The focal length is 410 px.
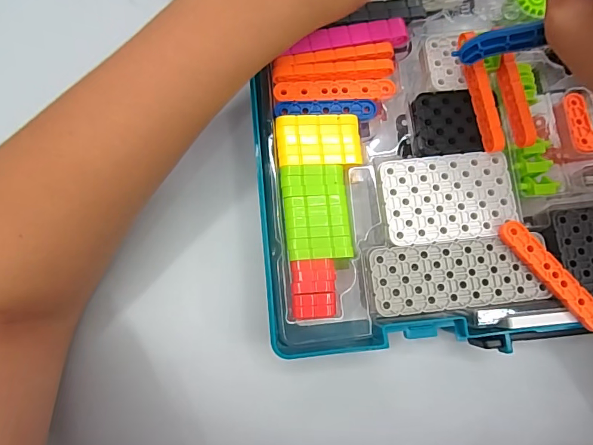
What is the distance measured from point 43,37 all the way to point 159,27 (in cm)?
31.1

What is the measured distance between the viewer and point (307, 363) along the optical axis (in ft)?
0.838

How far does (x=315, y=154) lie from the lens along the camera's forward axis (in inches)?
9.36

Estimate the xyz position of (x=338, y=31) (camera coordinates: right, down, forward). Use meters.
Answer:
(0.026, -0.117, 0.250)

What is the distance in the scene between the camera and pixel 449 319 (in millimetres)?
228

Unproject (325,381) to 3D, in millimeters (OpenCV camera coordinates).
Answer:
(18, 99, 253)

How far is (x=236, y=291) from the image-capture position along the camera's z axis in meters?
0.266

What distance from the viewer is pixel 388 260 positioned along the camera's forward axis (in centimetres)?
23.0

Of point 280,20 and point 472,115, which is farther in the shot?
point 472,115

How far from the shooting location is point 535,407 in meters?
0.256

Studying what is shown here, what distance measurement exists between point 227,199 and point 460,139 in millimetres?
152

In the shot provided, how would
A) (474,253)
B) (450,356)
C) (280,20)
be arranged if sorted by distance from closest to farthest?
(280,20)
(474,253)
(450,356)

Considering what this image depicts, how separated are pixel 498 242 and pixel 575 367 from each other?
0.346 ft

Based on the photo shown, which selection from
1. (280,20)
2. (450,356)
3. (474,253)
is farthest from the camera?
(450,356)

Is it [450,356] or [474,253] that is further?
[450,356]

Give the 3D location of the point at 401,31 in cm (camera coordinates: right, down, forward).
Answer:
(6.5, -11.9, 25.3)

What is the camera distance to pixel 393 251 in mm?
231

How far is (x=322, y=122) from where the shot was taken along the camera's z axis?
0.241 m

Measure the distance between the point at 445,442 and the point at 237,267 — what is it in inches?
6.54

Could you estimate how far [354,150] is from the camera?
0.243 m

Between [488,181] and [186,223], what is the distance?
0.631 ft

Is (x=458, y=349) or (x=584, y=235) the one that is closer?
(x=584, y=235)

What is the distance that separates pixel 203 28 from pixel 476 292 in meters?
0.197
